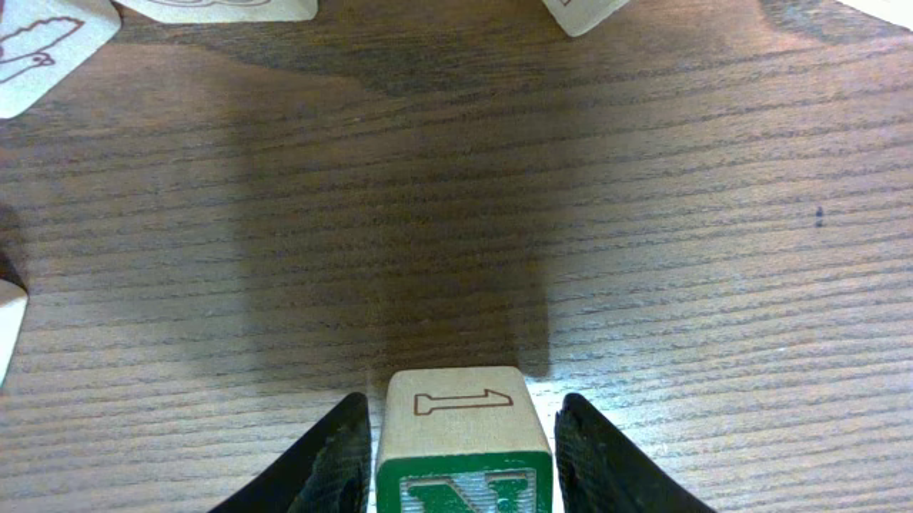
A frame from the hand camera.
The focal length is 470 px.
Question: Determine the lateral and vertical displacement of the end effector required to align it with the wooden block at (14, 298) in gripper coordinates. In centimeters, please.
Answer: left by 8.8 cm, up by 2.4 cm

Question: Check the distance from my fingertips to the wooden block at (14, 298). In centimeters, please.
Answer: 9.2 cm

